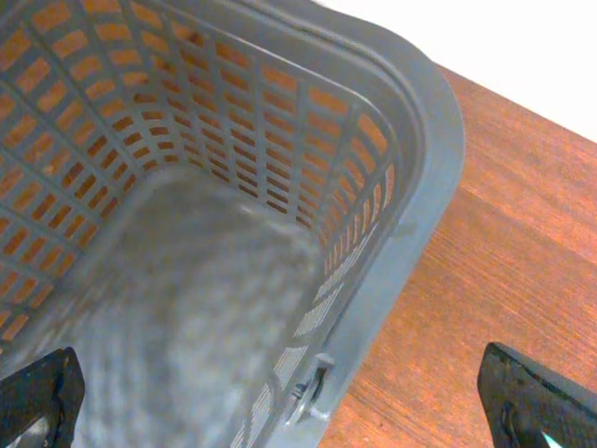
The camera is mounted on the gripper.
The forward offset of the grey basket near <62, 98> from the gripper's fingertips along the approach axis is 26 centimeters.
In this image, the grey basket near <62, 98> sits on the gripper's left.
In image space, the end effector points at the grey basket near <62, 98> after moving up.
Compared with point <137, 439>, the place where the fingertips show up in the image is higher.
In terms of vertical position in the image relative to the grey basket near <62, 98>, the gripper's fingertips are further down.
